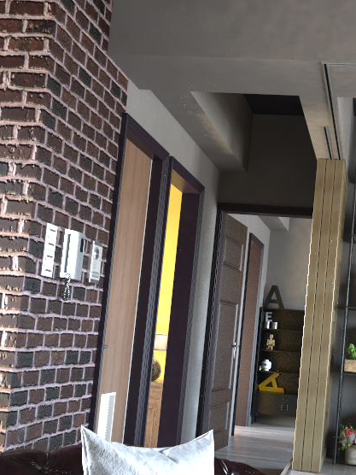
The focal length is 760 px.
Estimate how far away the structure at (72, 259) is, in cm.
401.8
